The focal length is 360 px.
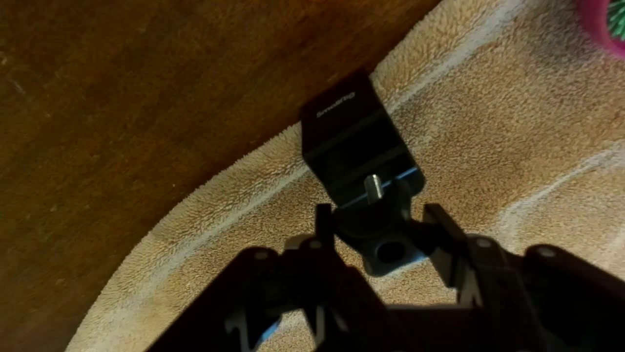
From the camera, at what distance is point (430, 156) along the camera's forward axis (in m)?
0.25

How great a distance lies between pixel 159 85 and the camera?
0.22 meters

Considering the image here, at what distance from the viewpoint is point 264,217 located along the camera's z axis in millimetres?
275

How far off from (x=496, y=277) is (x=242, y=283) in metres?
0.07

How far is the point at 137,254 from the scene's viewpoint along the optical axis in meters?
0.29

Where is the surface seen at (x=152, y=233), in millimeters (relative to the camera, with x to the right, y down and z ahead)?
(-128, 44, 282)

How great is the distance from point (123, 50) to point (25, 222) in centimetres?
16.9

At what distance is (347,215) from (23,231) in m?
0.27

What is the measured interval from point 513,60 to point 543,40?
1.7 cm

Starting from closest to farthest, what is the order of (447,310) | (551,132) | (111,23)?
(447,310), (111,23), (551,132)

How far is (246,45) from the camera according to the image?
8.20 inches

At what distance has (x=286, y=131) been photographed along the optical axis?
0.24 meters

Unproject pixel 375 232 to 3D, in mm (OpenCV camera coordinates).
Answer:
(26, 23, 151)

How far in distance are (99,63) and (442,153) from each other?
223mm

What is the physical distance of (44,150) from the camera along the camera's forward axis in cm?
24.2

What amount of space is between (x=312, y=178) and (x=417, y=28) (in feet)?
0.38

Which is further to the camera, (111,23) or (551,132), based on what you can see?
(551,132)

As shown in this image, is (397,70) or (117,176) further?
(117,176)

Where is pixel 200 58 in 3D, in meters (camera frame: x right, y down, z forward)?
(-0.067, -0.071, 0.211)

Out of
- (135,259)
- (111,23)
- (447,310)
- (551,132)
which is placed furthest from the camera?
(135,259)

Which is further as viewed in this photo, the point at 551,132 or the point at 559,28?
the point at 551,132

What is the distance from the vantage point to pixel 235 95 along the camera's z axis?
224mm

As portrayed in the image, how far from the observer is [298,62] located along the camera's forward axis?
0.21m
